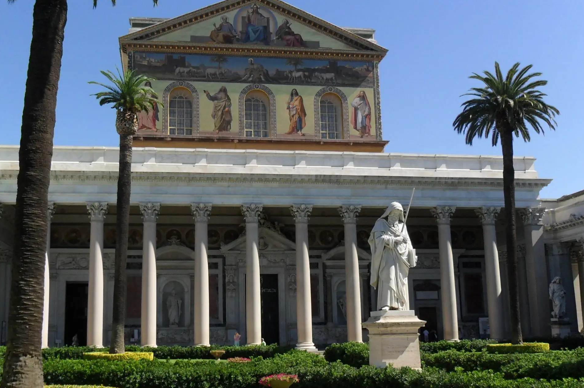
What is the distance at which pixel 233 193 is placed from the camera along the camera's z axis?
3594 cm

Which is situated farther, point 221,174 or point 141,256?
point 141,256

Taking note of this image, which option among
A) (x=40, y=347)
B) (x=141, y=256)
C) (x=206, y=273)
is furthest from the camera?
(x=141, y=256)

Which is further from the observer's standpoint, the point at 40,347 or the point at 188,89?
the point at 188,89

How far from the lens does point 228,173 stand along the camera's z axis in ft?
117

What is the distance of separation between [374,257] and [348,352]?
6.97m

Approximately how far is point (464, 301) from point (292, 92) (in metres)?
18.2

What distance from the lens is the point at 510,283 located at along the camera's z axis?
33.7 metres

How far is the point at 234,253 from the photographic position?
43609mm

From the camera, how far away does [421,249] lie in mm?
46085

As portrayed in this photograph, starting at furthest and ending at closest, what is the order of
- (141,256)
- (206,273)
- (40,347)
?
(141,256) > (206,273) > (40,347)

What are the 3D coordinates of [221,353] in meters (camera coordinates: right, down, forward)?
(-3.31, 7.46, 31.65)

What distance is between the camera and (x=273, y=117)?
4344 cm

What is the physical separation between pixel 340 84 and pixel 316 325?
15.7 metres

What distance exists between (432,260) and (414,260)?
90.0 ft

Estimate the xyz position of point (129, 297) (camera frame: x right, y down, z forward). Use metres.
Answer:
(-10.19, 6.48, 41.96)

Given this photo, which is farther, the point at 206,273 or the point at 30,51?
the point at 206,273

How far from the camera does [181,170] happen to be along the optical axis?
116 feet

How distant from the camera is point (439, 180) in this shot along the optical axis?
38.0 metres

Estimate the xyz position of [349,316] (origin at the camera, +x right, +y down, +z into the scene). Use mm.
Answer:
(2995, 6451, 35879)

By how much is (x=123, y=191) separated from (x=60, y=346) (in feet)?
52.1

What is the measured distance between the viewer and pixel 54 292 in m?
40.9

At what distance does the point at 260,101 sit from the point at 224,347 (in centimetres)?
1763
